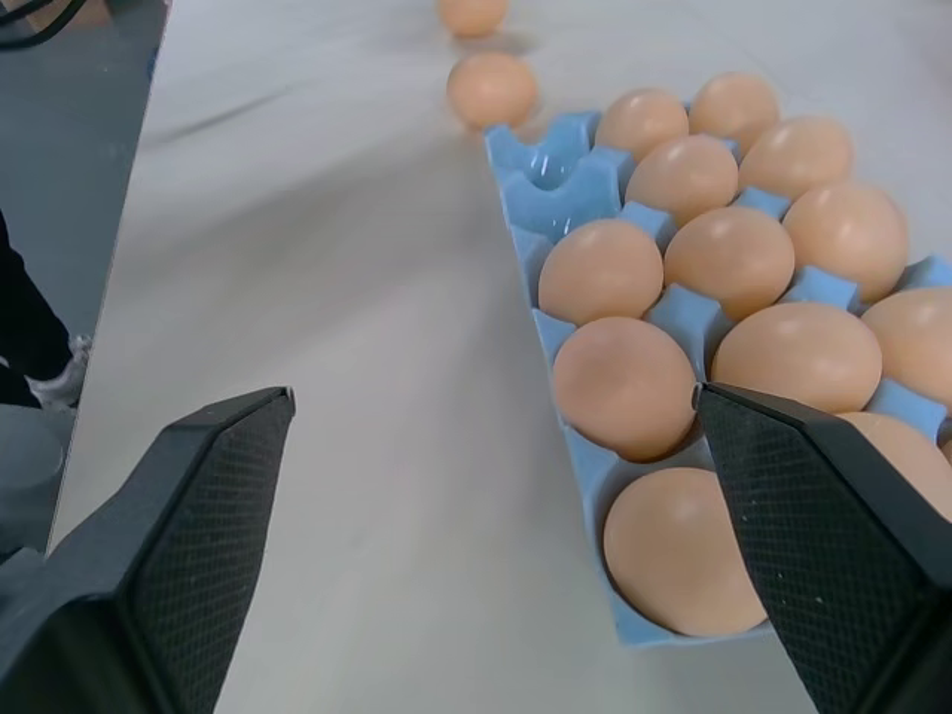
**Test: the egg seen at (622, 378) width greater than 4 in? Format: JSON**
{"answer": false}

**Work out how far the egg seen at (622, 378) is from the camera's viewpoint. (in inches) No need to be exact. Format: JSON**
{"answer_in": 6}

